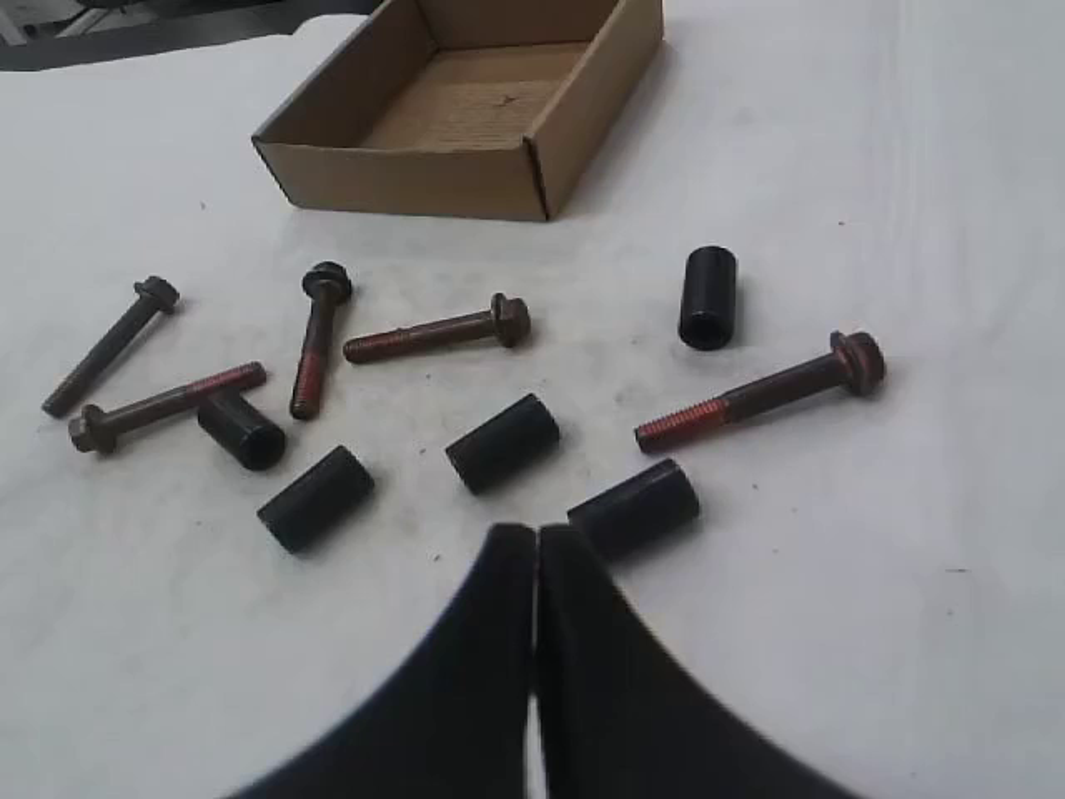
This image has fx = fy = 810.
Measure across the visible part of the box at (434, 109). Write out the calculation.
Physical size ≈ 16.4 cm
Opposite edges: (278, 109), (619, 109)
Size in pixels = 619 - 278 = 341 px
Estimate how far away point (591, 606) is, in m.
0.092
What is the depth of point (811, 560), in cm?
21.4
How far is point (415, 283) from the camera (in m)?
0.343
